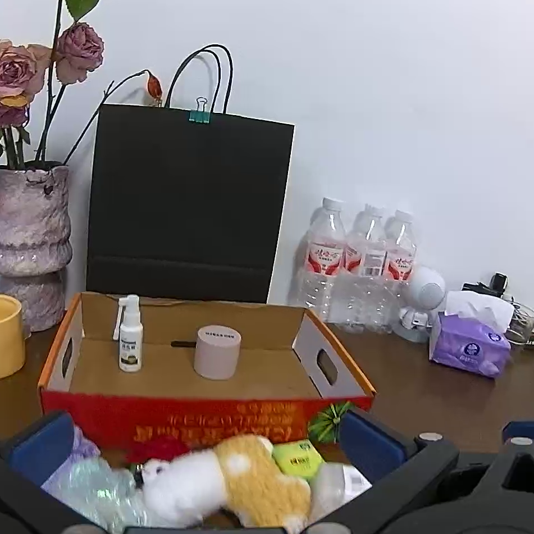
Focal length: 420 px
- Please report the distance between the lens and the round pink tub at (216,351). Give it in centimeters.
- I'd say 50.8 cm.
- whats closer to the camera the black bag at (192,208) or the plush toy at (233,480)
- The plush toy sits closer.
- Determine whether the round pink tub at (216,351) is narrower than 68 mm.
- Yep
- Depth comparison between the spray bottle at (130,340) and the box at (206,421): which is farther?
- I'd go with the spray bottle.
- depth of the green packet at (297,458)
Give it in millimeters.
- Around 376 mm.
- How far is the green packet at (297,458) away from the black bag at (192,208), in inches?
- ~13.0 in
